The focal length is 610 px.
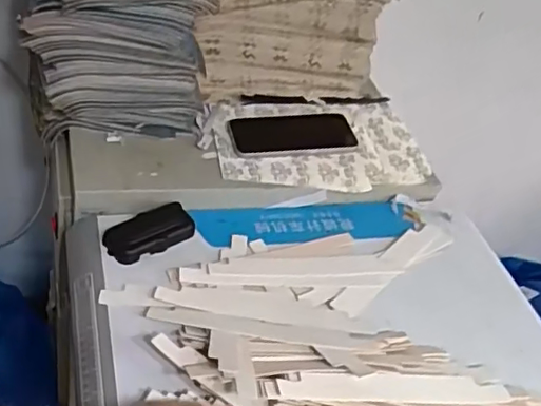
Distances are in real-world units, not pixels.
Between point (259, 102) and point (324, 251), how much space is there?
255 millimetres

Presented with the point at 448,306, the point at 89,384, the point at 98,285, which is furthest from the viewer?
the point at 448,306

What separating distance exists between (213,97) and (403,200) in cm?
29.3

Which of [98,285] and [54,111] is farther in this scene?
[54,111]

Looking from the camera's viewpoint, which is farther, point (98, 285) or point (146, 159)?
point (146, 159)

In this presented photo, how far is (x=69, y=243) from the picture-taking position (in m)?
0.724

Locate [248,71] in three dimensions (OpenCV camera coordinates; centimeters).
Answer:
(-3.3, -18.1, 86.1)

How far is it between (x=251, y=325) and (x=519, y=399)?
0.860ft

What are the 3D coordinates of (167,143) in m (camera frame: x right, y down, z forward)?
(-0.133, -0.076, 0.781)

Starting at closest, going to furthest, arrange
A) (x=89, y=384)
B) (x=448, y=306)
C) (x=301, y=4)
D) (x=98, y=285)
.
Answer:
(x=89, y=384), (x=98, y=285), (x=448, y=306), (x=301, y=4)

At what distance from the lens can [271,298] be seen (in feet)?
2.203

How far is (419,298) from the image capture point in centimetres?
72.3

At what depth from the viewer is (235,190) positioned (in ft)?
2.493

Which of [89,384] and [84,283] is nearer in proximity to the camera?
[89,384]

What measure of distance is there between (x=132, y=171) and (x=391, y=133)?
37.8 centimetres

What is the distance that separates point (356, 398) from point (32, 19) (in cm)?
52.2

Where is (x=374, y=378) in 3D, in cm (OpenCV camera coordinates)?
(9.5, 16.4, 59.2)

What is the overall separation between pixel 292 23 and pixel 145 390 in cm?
49.6

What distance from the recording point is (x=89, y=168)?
0.725 metres

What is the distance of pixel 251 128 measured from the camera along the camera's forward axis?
0.838 metres

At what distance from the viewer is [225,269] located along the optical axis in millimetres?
688

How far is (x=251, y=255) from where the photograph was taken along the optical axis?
0.714 metres

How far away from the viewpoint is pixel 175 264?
0.684 meters
